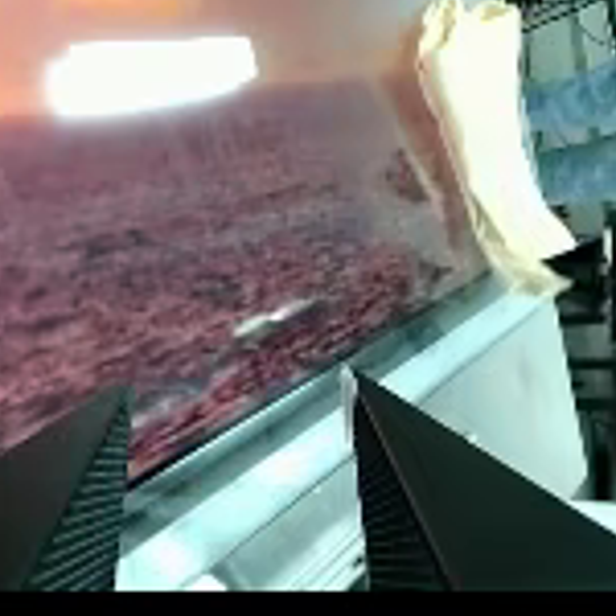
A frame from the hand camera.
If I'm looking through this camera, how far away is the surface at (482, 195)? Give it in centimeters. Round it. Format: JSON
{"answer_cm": 102}

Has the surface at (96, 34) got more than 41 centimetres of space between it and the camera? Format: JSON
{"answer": true}

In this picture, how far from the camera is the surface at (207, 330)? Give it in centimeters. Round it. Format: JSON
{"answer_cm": 64}

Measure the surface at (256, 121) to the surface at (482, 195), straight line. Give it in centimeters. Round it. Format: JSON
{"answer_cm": 38}

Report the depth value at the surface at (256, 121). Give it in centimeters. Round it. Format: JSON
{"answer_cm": 70}

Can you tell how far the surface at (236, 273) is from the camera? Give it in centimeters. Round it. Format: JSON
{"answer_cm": 67}

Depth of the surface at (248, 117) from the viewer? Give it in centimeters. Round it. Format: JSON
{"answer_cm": 70}

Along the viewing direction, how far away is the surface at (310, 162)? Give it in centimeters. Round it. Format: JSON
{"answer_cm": 77}

